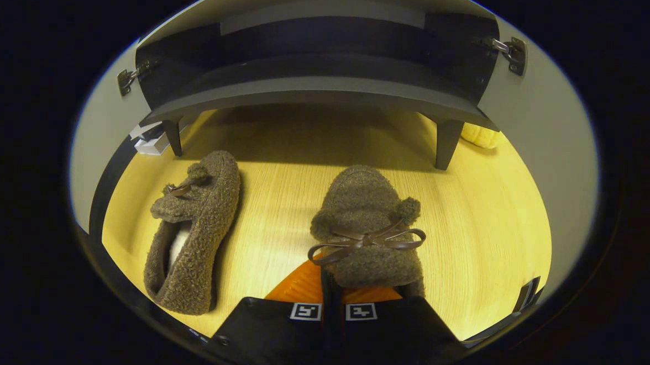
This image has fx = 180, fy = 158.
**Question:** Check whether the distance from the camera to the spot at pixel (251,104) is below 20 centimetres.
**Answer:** yes

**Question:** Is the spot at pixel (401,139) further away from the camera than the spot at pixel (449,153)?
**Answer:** yes

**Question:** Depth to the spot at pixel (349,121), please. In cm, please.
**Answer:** 29.5 centimetres

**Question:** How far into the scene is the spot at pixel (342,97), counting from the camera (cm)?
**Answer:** 13.7 centimetres

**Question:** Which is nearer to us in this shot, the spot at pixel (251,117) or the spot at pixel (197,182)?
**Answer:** the spot at pixel (197,182)

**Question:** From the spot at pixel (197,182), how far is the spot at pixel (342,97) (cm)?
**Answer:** 17.6 centimetres

